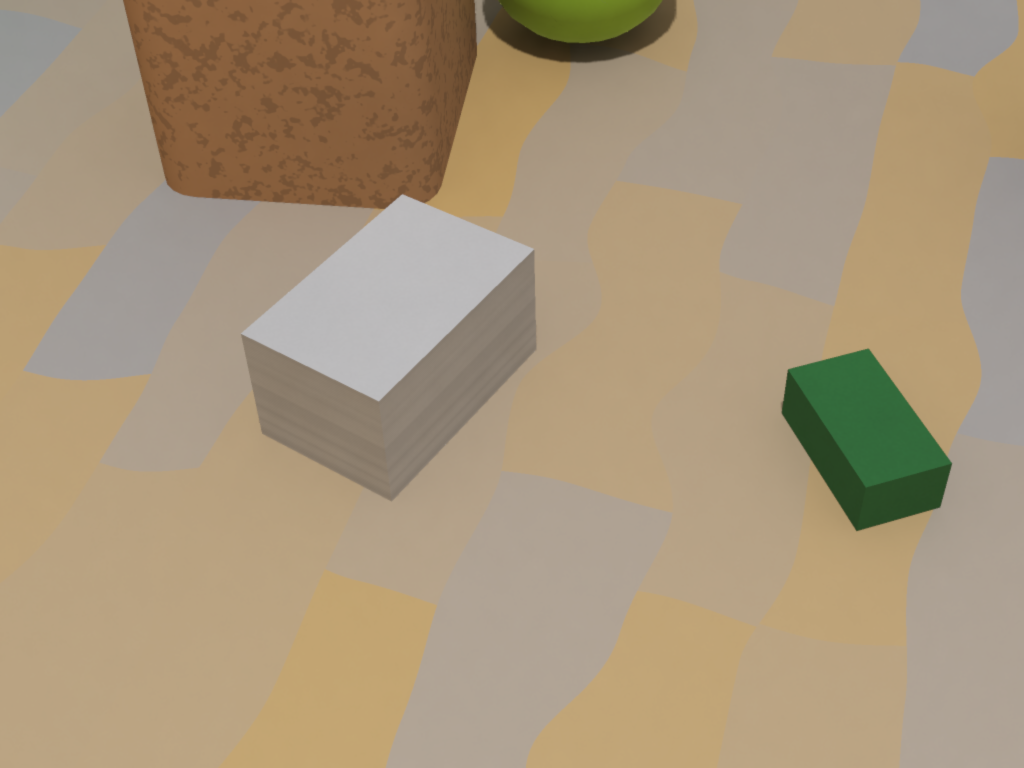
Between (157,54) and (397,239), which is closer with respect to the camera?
(397,239)

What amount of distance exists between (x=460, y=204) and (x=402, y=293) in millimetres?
81

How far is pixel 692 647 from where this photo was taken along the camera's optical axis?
0.308m

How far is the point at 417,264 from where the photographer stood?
0.346m

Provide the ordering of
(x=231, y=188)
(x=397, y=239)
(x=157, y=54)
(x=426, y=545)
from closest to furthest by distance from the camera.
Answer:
(x=426, y=545)
(x=397, y=239)
(x=157, y=54)
(x=231, y=188)

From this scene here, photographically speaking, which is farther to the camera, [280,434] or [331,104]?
[331,104]

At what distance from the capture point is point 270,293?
390 mm

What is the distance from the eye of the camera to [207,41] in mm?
382

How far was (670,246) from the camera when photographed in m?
0.399

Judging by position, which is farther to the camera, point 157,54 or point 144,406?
point 157,54

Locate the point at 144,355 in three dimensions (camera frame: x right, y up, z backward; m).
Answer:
(-0.092, 0.007, -0.374)

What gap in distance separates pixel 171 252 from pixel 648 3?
16.1 centimetres

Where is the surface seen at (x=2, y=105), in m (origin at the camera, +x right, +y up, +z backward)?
(-0.155, 0.085, -0.454)

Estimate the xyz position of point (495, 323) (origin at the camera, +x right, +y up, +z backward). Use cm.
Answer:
(-0.4, 1.4, -34.7)

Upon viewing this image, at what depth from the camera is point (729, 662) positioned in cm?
30.5

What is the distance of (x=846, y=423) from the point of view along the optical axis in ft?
1.087

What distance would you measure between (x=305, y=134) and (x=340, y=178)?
0.053ft

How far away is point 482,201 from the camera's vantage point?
16.32 inches

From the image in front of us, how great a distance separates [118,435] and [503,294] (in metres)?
0.098

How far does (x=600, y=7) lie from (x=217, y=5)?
0.396 feet

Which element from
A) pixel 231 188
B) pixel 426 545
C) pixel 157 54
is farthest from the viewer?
pixel 231 188

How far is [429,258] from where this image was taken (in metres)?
0.348

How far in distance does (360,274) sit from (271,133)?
0.076 m
